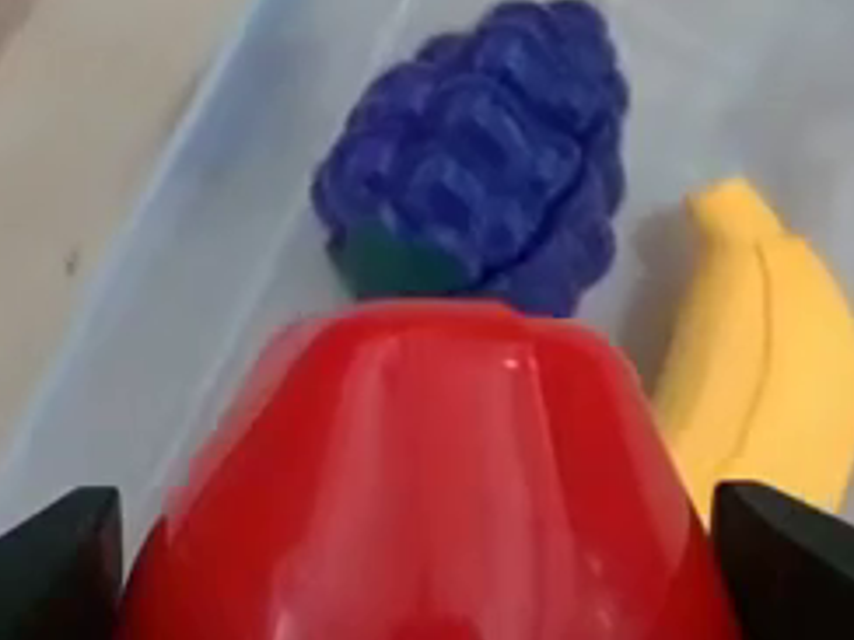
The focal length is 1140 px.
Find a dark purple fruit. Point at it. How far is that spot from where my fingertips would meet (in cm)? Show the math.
Where the fingertips would meet: pixel (417, 531), depth ≈ 10.9 cm
Dark purple fruit: pixel (484, 152), depth ≈ 16.7 cm
Ahead = object depth - fingertip depth = 16.7 - 10.9 = 5.8 cm
Right of the fingertips ≈ 1.6 cm
Down from the fingertips ≈ -4.6 cm
Distance = √(ahead² + right² + down²) = √(5.8² + 1.6² + (-4.6)²) = 7.6 cm
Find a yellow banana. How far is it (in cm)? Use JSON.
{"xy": [757, 351], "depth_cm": 17.9}
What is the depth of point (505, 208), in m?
0.165
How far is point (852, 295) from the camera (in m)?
0.213
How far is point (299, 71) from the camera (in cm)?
21.6
